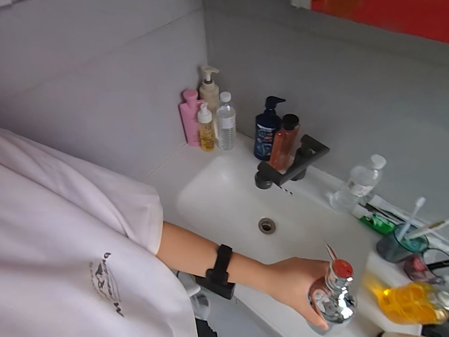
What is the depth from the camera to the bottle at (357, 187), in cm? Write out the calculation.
Edge pixels: (382, 156), (335, 209)
Real size parallel to the image plane ≈ 19.2 cm
Apparent size = √((382 − 335)² + (209 − 156)²) = 71 px
Focal length ≈ 220 px
Depth = focal length × real size / apparent size = 220 × 19.2 / 71 = 59.5 cm
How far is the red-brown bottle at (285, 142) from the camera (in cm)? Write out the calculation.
Edge pixels: (292, 113), (276, 170)
Real size parallel to the image plane ≈ 18.6 cm
Apparent size = √((292 − 276)² + (170 − 113)²) = 59 px
Depth = focal length × real size / apparent size = 220 × 18.6 / 59 = 69.4 cm
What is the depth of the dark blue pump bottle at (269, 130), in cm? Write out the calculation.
Edge pixels: (272, 96), (261, 160)
Real size parallel to the image plane ≈ 20.8 cm
Apparent size = √((272 − 261)² + (160 − 96)²) = 65 px
Depth = focal length × real size / apparent size = 220 × 20.8 / 65 = 70.4 cm
